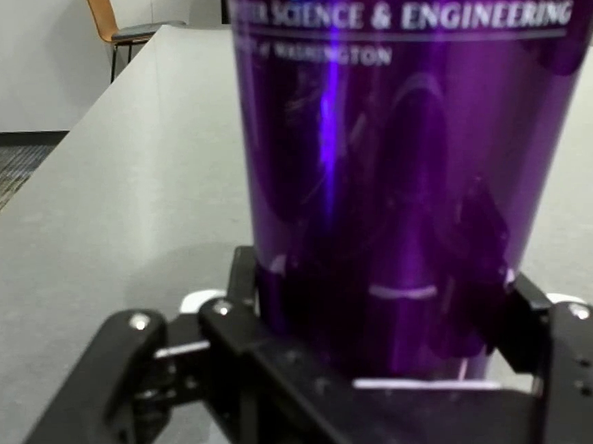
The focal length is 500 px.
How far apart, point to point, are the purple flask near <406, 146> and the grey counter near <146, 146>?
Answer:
Around 43.1 cm.
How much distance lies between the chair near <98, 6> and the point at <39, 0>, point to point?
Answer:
My estimate is 38.9 cm.
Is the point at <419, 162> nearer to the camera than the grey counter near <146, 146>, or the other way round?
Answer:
Looks like the point at <419, 162>.
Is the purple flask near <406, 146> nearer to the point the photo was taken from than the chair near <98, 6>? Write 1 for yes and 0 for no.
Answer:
1
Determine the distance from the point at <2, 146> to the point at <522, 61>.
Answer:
Looks like 338.3 cm.
